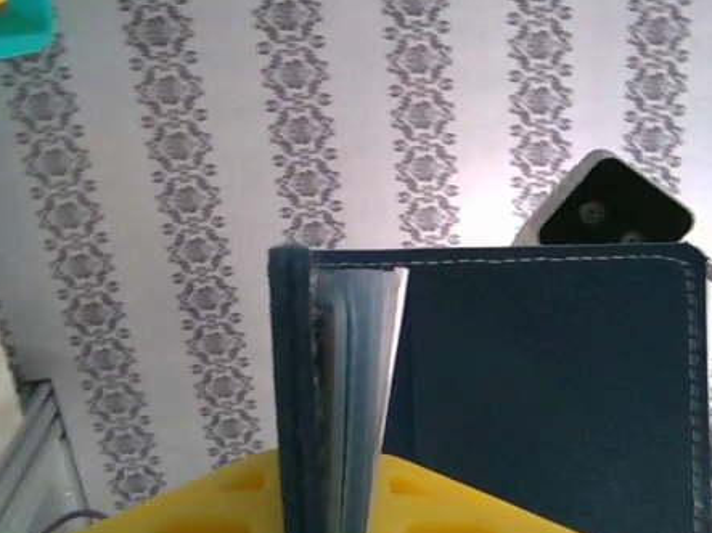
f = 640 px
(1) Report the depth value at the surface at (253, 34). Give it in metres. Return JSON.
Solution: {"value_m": 0.651}
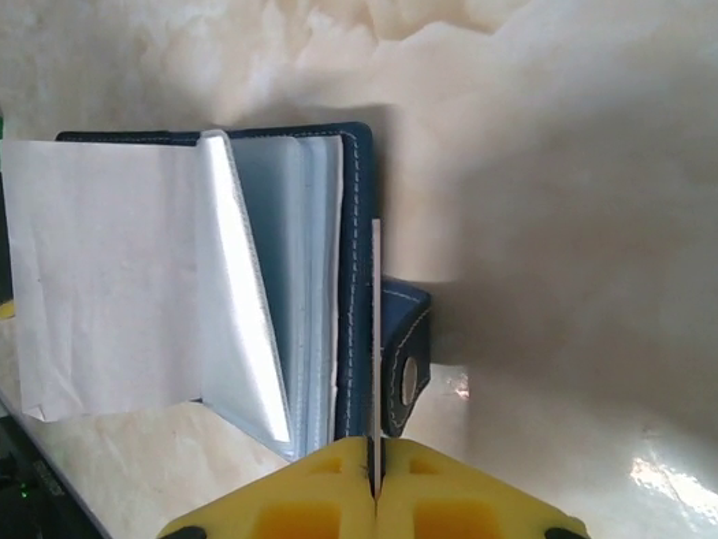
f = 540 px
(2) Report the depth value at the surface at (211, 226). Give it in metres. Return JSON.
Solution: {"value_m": 0.159}
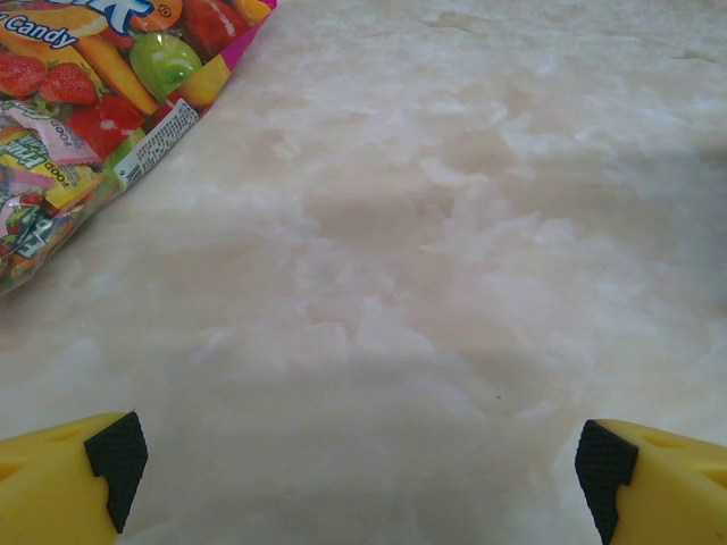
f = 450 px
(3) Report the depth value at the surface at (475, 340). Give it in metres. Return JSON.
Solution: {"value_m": 0.166}
